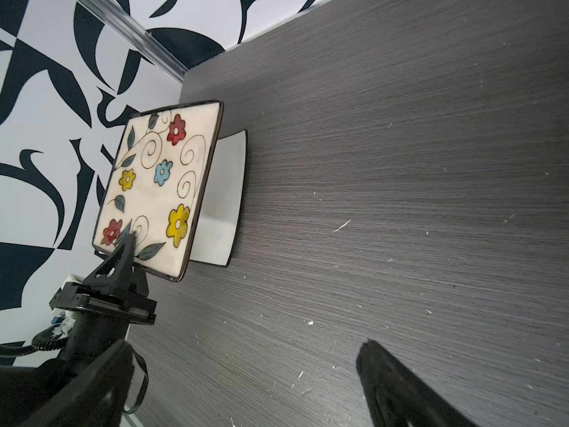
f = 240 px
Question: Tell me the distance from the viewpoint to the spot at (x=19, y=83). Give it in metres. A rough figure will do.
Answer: 0.35

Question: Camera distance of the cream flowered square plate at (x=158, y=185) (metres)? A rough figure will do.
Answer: 0.31

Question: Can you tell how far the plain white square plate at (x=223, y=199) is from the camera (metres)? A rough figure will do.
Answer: 0.39

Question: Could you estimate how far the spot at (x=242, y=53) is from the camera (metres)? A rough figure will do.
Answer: 0.48

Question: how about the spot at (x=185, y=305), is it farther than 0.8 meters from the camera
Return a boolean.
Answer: false

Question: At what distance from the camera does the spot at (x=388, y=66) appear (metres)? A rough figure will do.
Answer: 0.33

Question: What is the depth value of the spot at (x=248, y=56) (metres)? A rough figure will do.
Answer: 0.47

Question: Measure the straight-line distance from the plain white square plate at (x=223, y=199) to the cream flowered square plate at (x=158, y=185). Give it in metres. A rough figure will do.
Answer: 0.11

